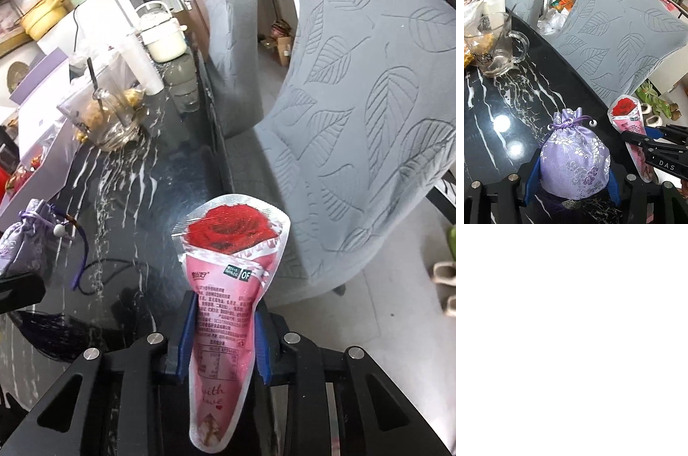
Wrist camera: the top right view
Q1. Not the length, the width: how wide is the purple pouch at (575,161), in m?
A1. Best guess: 0.054m.

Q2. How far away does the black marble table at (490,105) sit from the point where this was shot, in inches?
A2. 7.9in.

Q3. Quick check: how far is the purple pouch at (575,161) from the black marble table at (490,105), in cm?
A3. Around 19.1cm, point to point.

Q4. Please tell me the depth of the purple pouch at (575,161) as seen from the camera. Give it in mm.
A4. Looks like 87mm.

